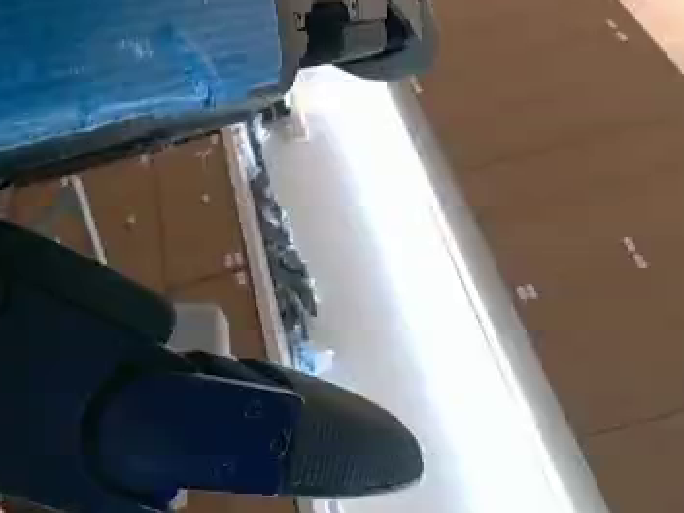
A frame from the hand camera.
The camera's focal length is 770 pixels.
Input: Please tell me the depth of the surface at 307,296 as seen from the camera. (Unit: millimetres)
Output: Depth: 2699 mm.
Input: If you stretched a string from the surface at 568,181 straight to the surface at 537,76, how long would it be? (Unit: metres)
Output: About 0.507 m, straight-line.
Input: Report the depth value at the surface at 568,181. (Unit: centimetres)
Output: The surface at 568,181 sits about 240.1 cm away.
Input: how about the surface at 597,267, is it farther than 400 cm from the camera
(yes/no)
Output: No.
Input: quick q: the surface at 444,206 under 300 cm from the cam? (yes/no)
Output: Yes.
